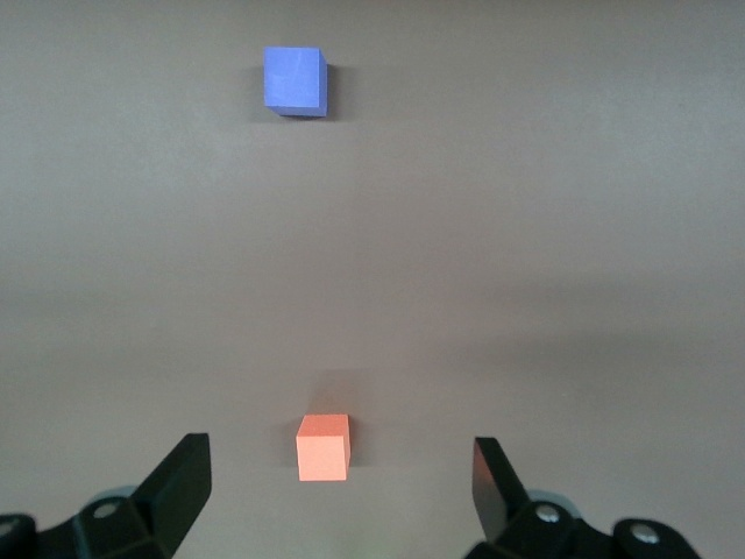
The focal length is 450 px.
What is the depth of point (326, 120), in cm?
54.4
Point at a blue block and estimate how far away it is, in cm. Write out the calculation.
Location: (296, 86)
Edges: (295, 47), (295, 115)
Size in pixels = 115 - 47 = 68 px
Real size ≈ 7.0 cm
Depth = focal length * real size / size in pixels = 450 * 7.0 / 68 = 46.3 cm
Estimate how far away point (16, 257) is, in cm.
58.7
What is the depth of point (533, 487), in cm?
63.9
